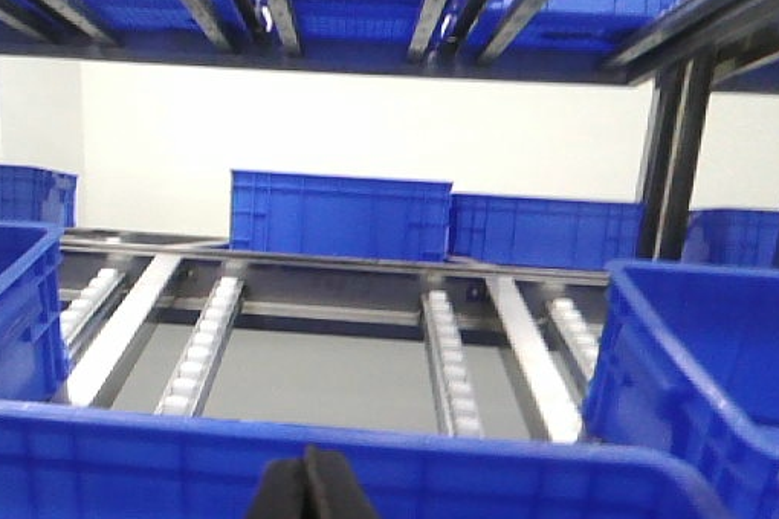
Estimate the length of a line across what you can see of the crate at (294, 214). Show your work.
Real size ≈ 37.5 cm
Edges: (232, 210), (447, 222)
Apparent size = √((447 − 232)² + (222 − 210)²) = 215 px
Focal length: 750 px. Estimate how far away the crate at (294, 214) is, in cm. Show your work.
Distance from the camera = focal length × real size ÷ apparent size = 750 × 37.5 ÷ 215 = 130.8 cm
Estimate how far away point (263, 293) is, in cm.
103.5
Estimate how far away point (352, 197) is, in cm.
129.2
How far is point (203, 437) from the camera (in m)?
0.416
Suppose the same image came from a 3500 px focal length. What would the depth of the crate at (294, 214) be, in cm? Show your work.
Distance from the camera = focal length × real size ÷ apparent size = 3500 × 37.5 ÷ 215 = 610.5 cm
